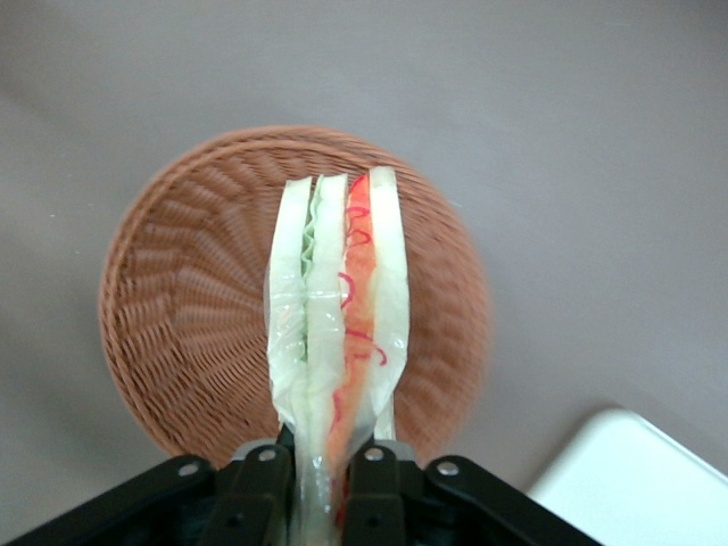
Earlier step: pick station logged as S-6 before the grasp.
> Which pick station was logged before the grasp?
The logged pick station was S-6.
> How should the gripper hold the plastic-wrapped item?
Gently, without squashing it
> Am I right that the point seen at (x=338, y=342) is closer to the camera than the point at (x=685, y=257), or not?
yes
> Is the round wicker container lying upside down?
No, its open side faces up toward the camera.
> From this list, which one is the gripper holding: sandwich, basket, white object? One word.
Sandwich
